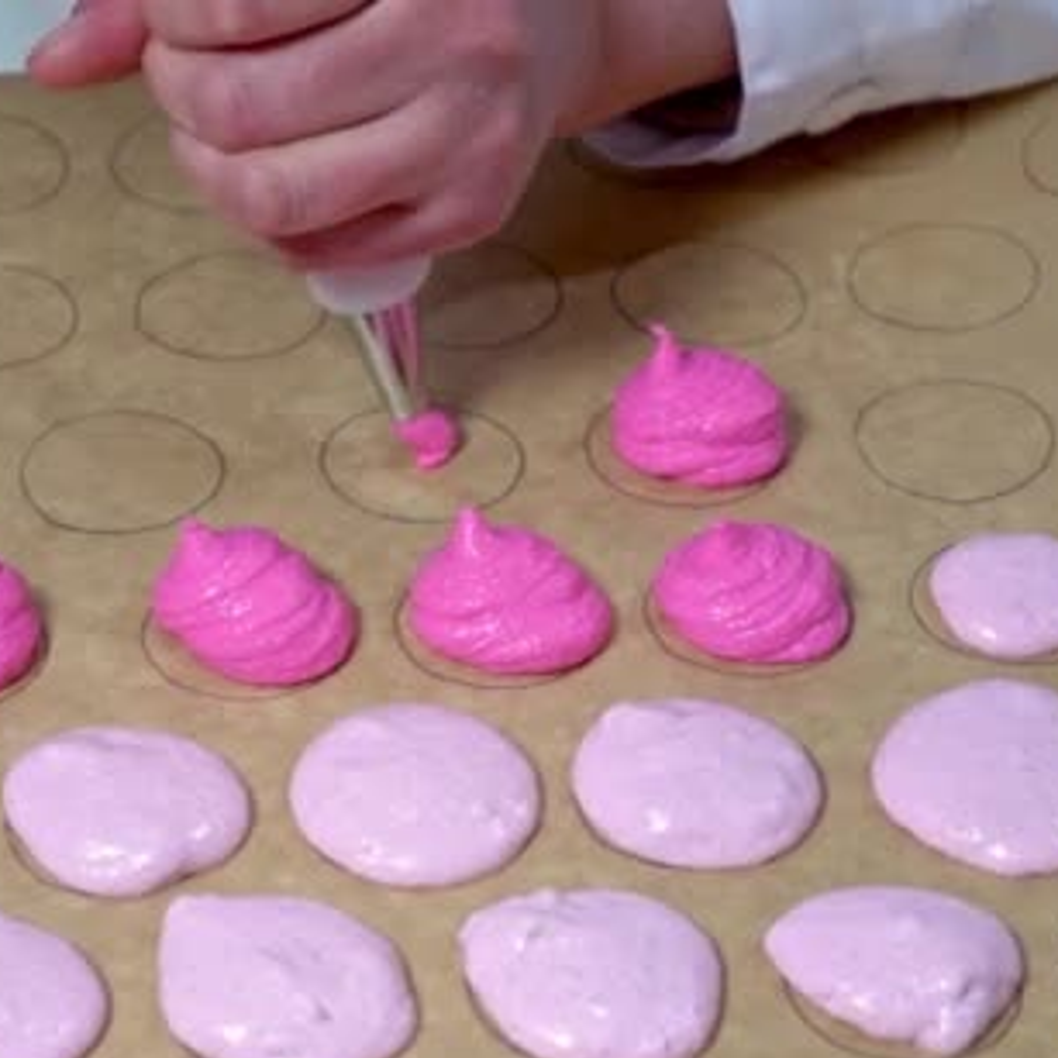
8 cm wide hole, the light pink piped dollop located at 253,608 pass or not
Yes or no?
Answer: Yes.
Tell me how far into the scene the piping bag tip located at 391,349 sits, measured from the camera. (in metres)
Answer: 0.719
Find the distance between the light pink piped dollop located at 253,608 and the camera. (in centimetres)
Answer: 67.4
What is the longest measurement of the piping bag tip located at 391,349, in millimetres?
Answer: 36
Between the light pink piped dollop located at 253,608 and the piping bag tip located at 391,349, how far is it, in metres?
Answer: 0.068
